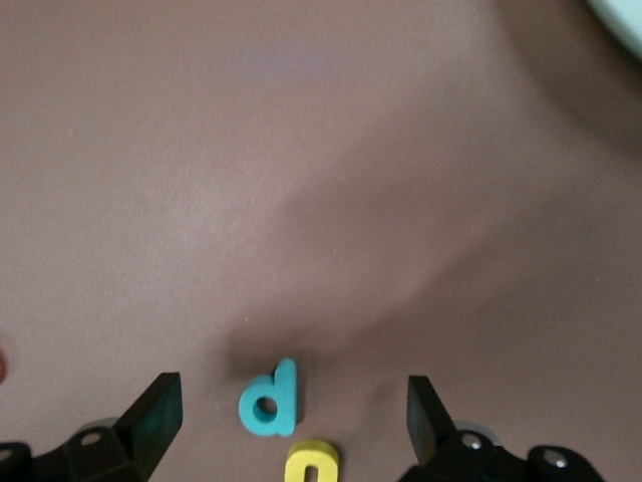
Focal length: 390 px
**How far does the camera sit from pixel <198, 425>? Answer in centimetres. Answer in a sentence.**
Seen from the camera, pixel <198, 425> lies at a depth of 18cm.

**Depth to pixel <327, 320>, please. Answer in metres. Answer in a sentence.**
The camera sees pixel <327, 320> at a depth of 0.17m.

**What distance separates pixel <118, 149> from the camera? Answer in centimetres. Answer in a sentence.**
The camera sees pixel <118, 149> at a depth of 17cm.

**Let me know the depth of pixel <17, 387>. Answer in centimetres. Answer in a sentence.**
Along the camera's viewing axis, pixel <17, 387> is 18cm out.

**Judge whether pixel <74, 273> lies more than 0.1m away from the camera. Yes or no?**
Yes

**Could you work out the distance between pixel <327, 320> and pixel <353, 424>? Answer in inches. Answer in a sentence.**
Pixel <353, 424> lies at a distance from pixel <327, 320> of about 2in.

